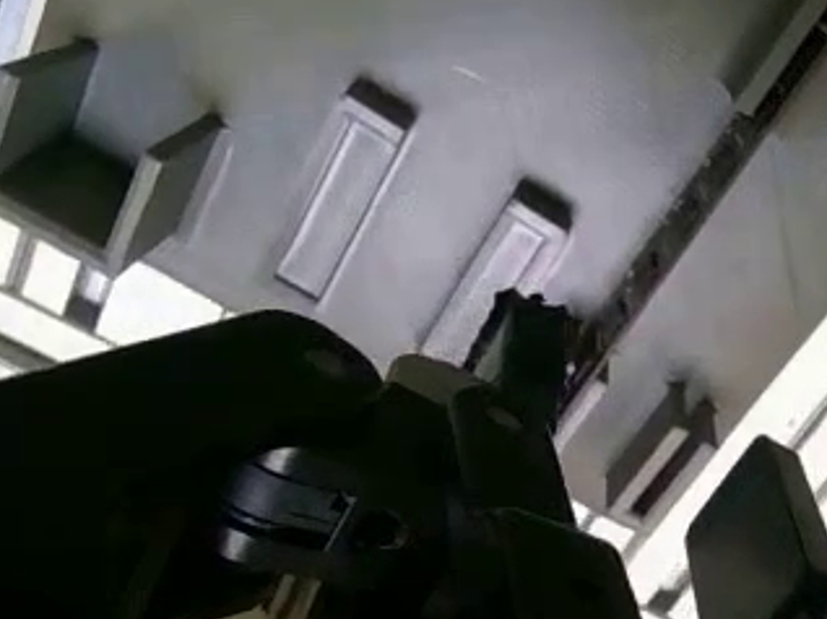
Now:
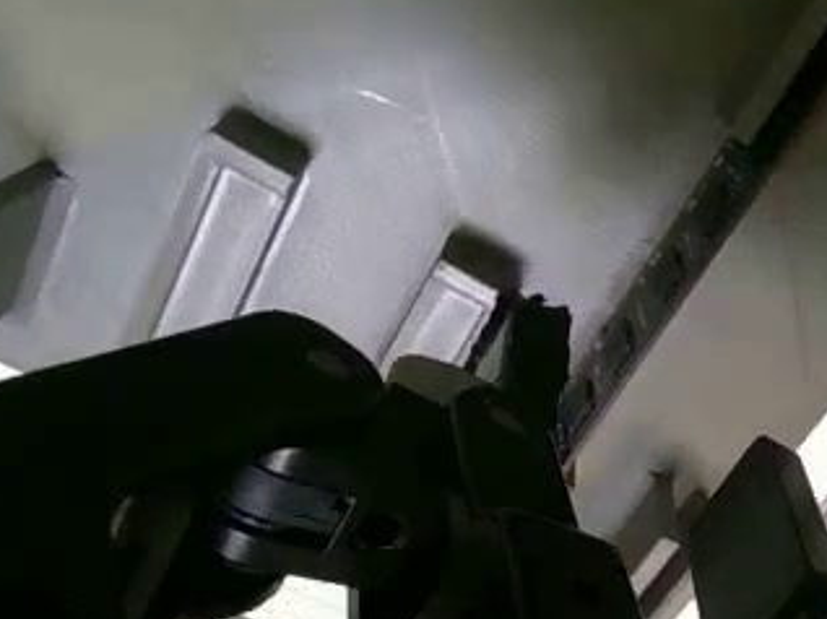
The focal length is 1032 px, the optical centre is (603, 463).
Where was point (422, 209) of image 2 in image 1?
[499, 161]
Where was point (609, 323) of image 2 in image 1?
[639, 256]
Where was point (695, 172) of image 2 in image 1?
[711, 138]
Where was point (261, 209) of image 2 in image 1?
[378, 155]
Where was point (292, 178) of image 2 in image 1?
[403, 132]
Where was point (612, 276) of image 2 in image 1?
[644, 218]
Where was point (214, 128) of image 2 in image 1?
[347, 92]
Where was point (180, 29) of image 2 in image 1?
[325, 17]
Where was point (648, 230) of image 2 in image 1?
[672, 181]
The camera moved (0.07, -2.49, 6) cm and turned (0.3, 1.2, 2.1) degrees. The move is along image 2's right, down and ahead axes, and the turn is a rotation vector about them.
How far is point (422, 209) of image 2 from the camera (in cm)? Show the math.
Match in image 1: (499, 161)
Lens distortion: small
Corrected for the turn = (499, 161) rotated by (-0.3, -1.2, -2.1) degrees = (466, 171)
Disparity in x = 466 - 422 = 44 px
Pixels from centre = 466 - 603 = -137 px
Depth = (focal length · move right - pixels from centre · move ahead) / disparity = (1032 · 0.07 - (-137) · 6) / 44 = (72.24 - (-822)) / 44 = 894.24 / 44 = 20.3 cm
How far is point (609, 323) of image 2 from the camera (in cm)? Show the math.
Match in image 1: (639, 256)
Lens distortion: small
Corrected for the turn = (639, 256) rotated by (-0.3, -1.2, -2.1) degrees = (610, 261)
Disparity in y = 261 - 323 = -62 px
Pixels from centre = 261 - 463 = -202 px
Depth = (focal length · move down - pixels from centre · move ahead) / disparity = (1032 · (-2.49) - (-202) · 6) / (-62) = (-2569.68 - (-1212)) / (-62) = -1357.68 / (-62) = 21.9 cm
